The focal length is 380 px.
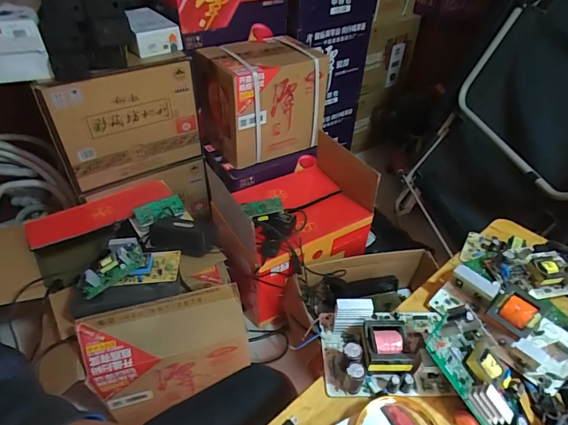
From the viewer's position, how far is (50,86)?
32.96 inches

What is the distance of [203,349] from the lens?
772mm

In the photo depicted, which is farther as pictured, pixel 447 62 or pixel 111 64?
pixel 447 62

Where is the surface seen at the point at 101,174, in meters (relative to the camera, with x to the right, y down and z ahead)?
(-0.494, -0.104, 1.036)

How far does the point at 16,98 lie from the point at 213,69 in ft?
2.140

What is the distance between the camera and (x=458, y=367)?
413 millimetres

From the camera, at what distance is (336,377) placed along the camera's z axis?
1.478 ft

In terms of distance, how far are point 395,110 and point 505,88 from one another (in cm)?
56.4

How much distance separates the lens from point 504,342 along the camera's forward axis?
0.475 meters

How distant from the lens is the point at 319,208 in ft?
3.665

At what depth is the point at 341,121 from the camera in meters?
1.544

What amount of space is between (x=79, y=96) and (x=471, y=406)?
959 mm

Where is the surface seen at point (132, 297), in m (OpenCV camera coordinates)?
(-0.291, 0.164, 0.737)

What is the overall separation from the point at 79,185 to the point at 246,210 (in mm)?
458

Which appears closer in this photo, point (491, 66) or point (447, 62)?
point (491, 66)

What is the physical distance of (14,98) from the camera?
3.777ft

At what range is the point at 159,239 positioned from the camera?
92.4 cm

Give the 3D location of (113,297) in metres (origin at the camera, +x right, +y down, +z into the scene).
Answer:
(-0.327, 0.163, 0.734)

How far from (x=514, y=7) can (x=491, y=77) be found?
7.17 inches

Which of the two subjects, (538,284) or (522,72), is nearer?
(538,284)

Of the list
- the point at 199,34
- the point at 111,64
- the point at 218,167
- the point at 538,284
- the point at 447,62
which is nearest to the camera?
the point at 538,284

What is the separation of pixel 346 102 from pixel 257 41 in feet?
1.639

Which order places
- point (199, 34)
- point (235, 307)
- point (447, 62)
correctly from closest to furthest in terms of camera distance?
point (235, 307) < point (199, 34) < point (447, 62)
